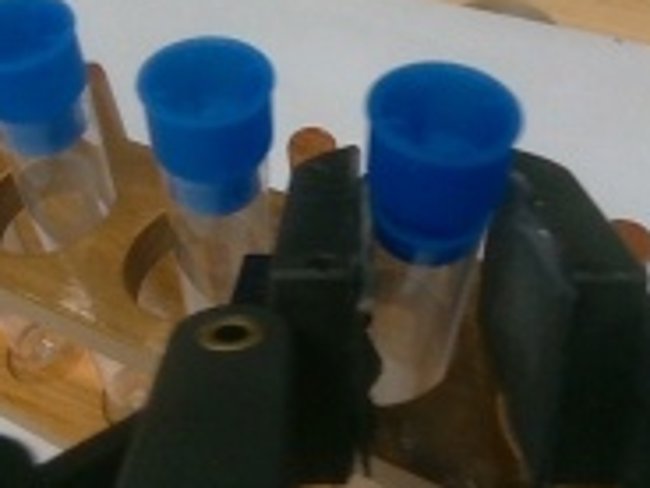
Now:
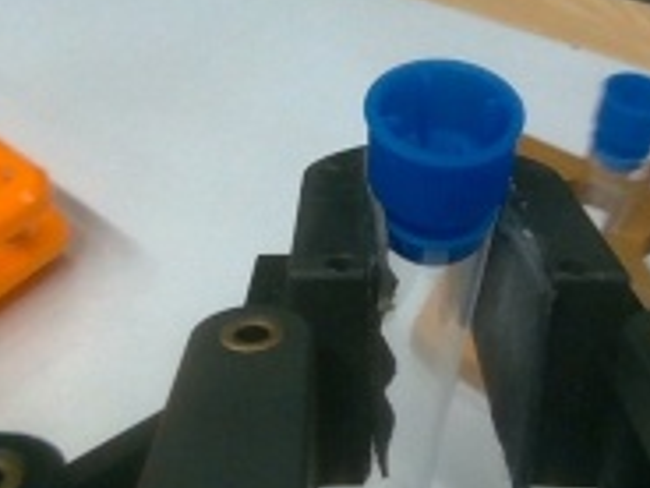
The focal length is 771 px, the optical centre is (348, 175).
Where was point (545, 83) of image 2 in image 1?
out of view
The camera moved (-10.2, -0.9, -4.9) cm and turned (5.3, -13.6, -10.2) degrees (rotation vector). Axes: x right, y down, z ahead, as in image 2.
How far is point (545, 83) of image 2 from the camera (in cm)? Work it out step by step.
Match in image 1: out of view, so can't triangulate
Depth ≈ 39.1 cm
